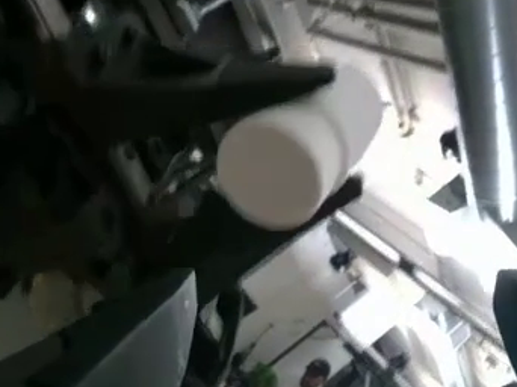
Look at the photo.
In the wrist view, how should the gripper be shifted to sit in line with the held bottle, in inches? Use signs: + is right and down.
(-0.8, -0.7)

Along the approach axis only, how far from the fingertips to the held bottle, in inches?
1.8

